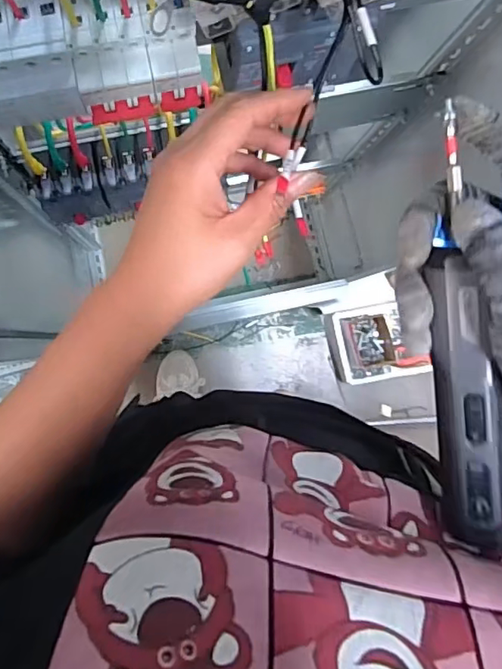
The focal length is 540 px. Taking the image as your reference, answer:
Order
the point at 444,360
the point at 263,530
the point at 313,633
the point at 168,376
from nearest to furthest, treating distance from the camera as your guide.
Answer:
the point at 313,633, the point at 263,530, the point at 444,360, the point at 168,376

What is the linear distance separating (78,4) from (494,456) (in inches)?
14.62

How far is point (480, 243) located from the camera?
252mm

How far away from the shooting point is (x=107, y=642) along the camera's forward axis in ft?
0.60

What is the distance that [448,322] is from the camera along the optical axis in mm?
281

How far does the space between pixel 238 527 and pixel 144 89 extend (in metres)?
0.29

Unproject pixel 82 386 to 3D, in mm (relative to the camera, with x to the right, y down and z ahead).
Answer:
(-95, 25, 297)

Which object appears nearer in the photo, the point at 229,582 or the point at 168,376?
the point at 229,582

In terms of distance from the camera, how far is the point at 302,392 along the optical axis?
136.5 cm

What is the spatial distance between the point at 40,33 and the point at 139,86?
7.6 centimetres

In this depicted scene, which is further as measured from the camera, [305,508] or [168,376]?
[168,376]

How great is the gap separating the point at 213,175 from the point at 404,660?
0.20m

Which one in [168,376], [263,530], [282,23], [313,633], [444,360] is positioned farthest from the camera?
[168,376]

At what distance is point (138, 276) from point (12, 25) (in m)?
0.20

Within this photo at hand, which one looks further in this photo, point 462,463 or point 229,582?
point 462,463

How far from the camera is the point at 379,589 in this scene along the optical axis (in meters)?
0.22

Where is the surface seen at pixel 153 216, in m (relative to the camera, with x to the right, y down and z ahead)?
(-0.053, -0.064, 0.273)

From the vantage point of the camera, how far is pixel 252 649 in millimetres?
191

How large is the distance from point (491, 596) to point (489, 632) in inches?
0.53

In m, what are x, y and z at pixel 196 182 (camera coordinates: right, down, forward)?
(-0.029, -0.079, 0.261)

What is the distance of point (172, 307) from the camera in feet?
0.95

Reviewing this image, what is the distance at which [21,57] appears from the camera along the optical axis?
1.024 ft

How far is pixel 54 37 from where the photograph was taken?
317 millimetres
